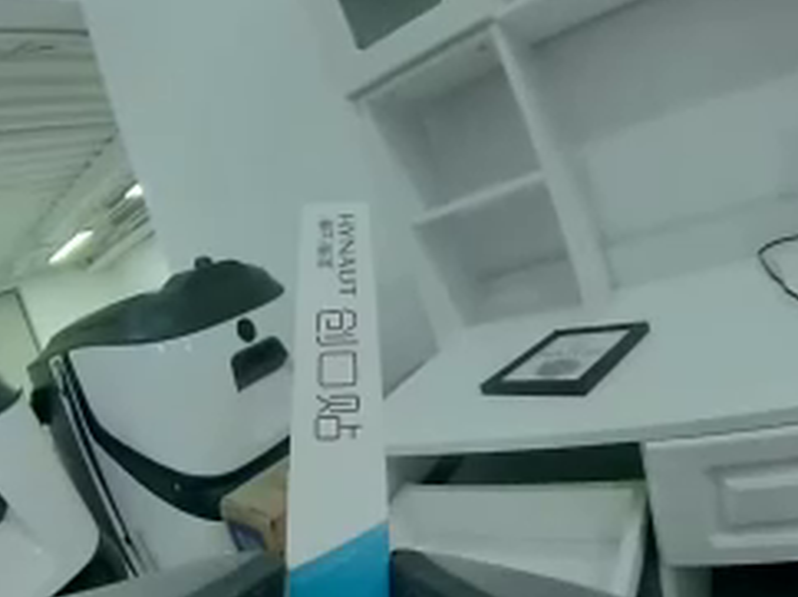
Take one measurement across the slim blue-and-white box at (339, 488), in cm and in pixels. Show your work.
Actual size ≈ 2.3 cm
Endpoints: (288, 488), (387, 488)
Size in the image = 387 - 288 = 99 px
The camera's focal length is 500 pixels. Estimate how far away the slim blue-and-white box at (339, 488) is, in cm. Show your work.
Distance from the camera = focal length · actual size / size in the image = 500 · 2.3 / 99 = 11.6 cm
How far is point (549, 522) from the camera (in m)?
0.580
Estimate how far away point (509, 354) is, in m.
0.740
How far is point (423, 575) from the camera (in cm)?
9.5
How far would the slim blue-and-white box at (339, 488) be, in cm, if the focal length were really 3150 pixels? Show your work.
Distance from the camera = focal length · actual size / size in the image = 3150 · 2.3 / 99 = 73.2 cm
